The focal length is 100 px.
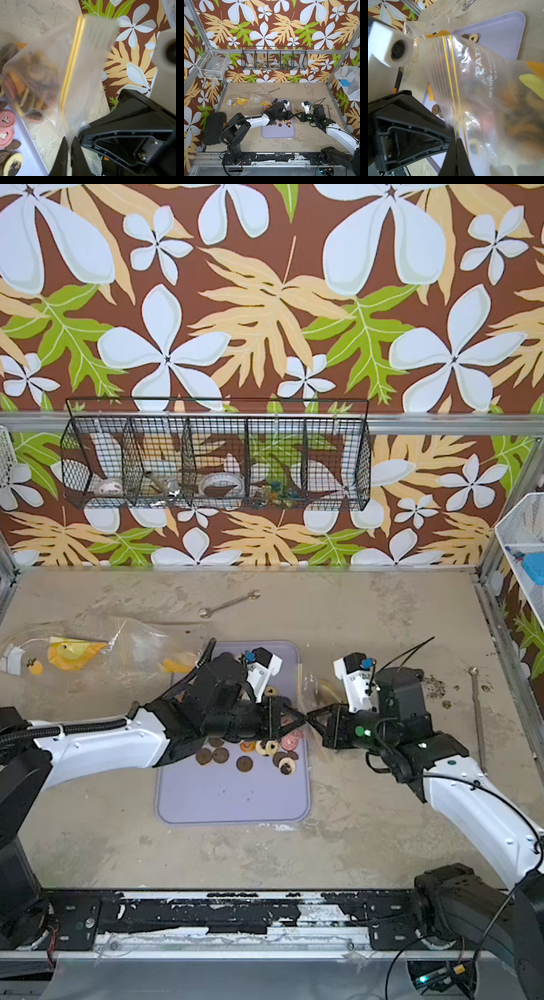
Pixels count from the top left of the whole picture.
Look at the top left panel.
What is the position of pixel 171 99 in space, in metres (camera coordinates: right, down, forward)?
(0.084, 0.011, 0.121)

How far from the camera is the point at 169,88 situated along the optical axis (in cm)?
12.0

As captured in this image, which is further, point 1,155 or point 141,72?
point 141,72

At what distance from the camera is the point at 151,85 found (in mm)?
515

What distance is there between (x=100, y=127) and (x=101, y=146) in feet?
0.067

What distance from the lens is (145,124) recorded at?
0.101 meters

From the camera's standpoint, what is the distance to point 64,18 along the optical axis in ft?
1.055

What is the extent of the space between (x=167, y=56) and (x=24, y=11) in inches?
10.28

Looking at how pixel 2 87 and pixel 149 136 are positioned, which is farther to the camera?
pixel 2 87

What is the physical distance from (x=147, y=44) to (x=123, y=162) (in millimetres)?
478

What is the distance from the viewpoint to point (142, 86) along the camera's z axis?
0.532 m

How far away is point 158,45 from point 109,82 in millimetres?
495

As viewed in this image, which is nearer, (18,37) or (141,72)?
(18,37)

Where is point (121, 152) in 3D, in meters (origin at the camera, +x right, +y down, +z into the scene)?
(0.034, 0.066, 0.117)

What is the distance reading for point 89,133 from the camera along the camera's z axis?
0.092 m

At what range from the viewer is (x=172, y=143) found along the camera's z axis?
108 mm

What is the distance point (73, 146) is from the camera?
0.270 feet
